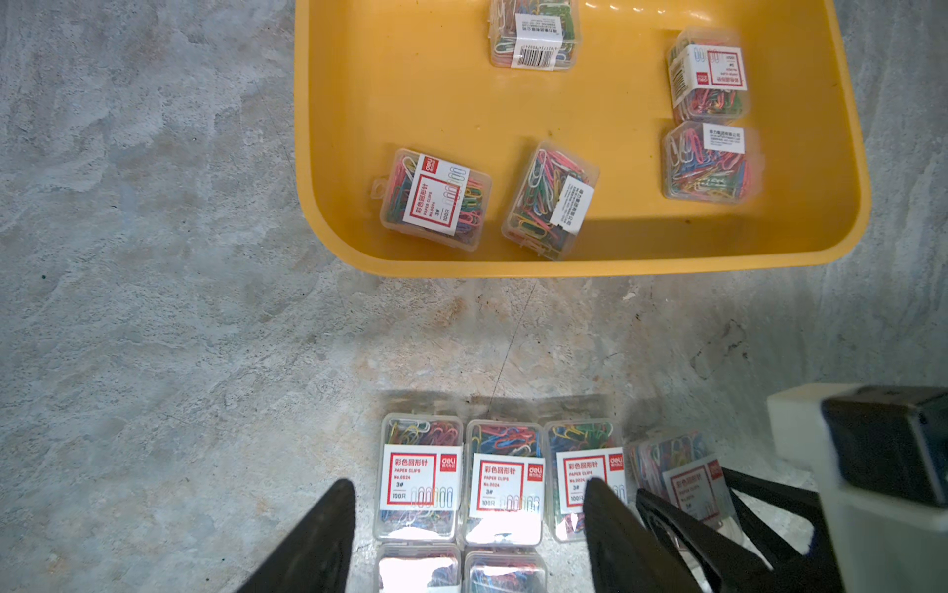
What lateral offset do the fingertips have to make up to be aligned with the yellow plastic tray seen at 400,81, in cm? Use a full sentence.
The side-to-side move that centers the gripper on the yellow plastic tray seen at 400,81 is 5.3 centimetres to the left.
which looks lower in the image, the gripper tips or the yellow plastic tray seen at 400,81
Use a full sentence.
The gripper tips are lower in the image.
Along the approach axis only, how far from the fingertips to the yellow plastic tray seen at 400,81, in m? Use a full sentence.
Looking down the gripper's axis, the fingertips are behind the yellow plastic tray seen at 400,81 by 0.243 metres.
